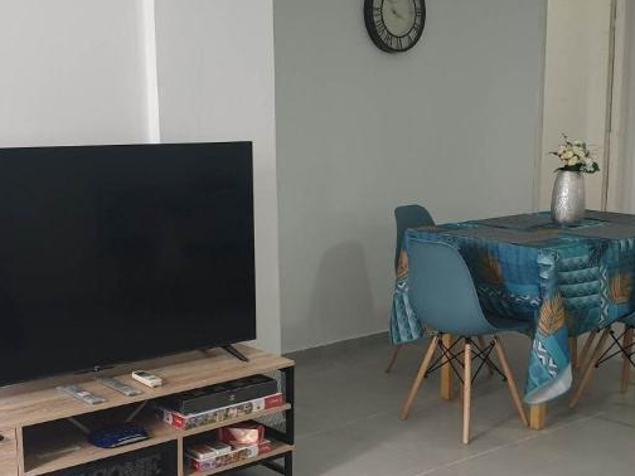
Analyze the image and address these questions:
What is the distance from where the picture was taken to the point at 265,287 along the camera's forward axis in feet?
14.0

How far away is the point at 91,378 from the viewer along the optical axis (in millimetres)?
3498

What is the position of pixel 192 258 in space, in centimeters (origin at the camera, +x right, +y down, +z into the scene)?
(-46, 8, 364)

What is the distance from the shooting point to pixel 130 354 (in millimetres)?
3504

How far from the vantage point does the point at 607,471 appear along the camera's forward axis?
13.0ft

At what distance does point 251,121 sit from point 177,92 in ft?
1.21

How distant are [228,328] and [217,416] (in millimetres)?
375

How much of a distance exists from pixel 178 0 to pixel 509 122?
3350 millimetres

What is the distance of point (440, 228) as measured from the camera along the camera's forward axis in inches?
196

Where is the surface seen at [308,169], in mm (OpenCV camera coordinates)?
(-52, -379, 5571)

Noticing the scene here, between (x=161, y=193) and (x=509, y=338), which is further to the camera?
(x=509, y=338)

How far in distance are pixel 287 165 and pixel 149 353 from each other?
2139 mm

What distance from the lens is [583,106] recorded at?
7726 millimetres

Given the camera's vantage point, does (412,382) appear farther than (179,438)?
Yes

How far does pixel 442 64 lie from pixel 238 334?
299cm

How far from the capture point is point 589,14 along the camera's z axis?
765 centimetres

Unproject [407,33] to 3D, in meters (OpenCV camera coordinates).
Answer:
(0.53, -1.20, 5.93)

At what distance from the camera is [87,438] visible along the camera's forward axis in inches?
132

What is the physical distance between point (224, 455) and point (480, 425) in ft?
4.76

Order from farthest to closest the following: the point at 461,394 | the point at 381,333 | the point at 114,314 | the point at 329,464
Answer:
the point at 381,333
the point at 461,394
the point at 329,464
the point at 114,314

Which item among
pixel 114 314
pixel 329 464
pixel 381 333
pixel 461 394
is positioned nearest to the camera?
pixel 114 314

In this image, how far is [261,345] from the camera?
14.0 ft

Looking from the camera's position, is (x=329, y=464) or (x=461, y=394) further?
(x=461, y=394)
